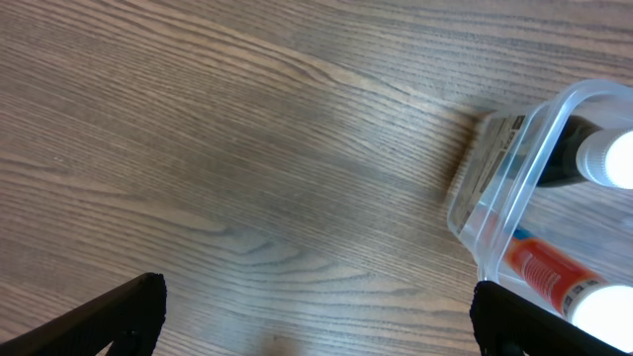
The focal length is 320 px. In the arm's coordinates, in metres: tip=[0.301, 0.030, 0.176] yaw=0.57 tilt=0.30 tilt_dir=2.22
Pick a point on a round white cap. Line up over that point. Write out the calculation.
Round white cap: pixel (605, 151)
Spot straight below the gripper: (321, 185)
Gap right in the image: about 0.140 m
Gap up in the image: about 0.039 m
Image right, in the arm's axes = (cos(yaw), sin(yaw)) = (cos(0.57), sin(0.57)) = (0.842, 0.540)
Image up, in the arm's axes = (-sin(yaw), cos(yaw)) = (-0.540, 0.842)
Move = gap right * image right + gap up * image up = 0.140 * (0.842, 0.540) + 0.039 * (-0.540, 0.842) = (0.097, 0.108) m
Target = tip + move = (0.301, 0.030) + (0.097, 0.108) = (0.398, 0.138) m
Length of the move = sqrt(0.097^2 + 0.108^2) = 0.145 m
Lined up before moving (within 0.02 m)? 0.145 >= 0.02, so no
